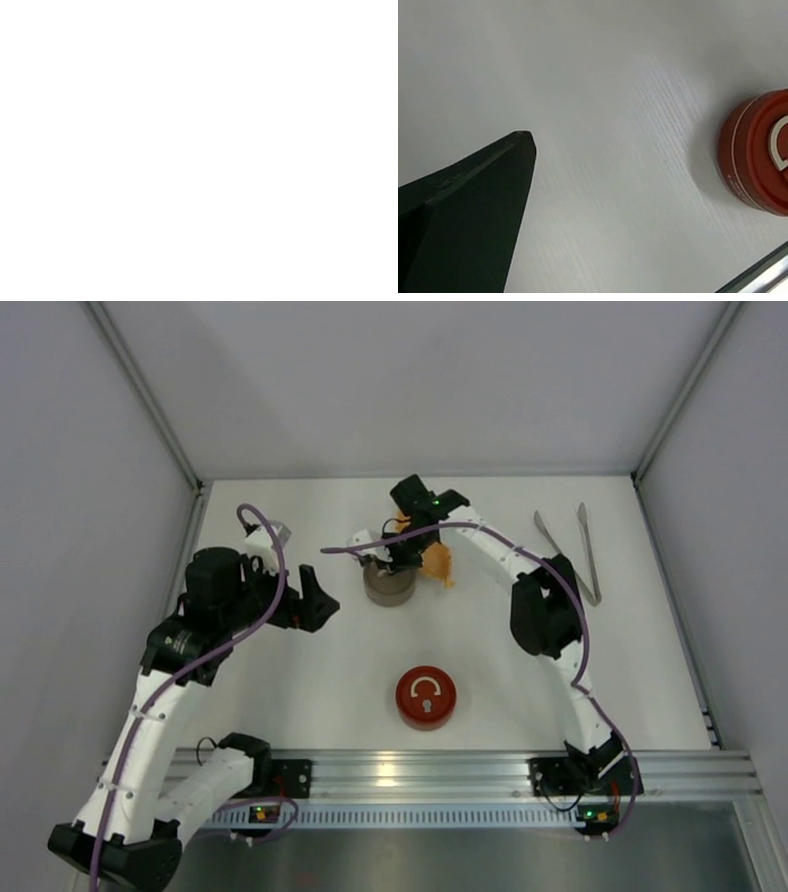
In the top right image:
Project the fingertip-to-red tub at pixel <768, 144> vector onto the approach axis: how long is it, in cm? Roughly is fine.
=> 13cm forward.
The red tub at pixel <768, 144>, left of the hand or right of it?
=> From what I can see, right.
